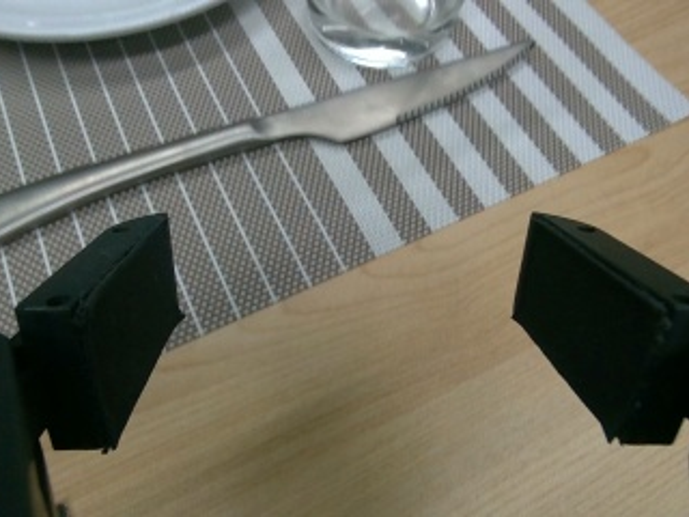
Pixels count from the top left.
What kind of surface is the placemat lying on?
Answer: A light wooden table
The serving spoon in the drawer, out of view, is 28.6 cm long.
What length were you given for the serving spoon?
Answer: 28.6 cm
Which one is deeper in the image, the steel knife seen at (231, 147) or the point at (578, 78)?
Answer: point at (578, 78)
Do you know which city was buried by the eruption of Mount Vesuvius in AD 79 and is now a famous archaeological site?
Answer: Pompeii was buried by the eruption of Mount Vesuvius in AD 79.
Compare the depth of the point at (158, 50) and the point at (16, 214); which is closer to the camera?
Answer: point at (16, 214)
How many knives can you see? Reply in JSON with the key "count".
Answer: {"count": 1}
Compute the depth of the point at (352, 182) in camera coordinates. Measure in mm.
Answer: 174
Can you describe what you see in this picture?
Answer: A metal knife lies on a striped grey and white placemat beside a glass and a white plate, with my two dark gripper fingers in front of a light wooden table.
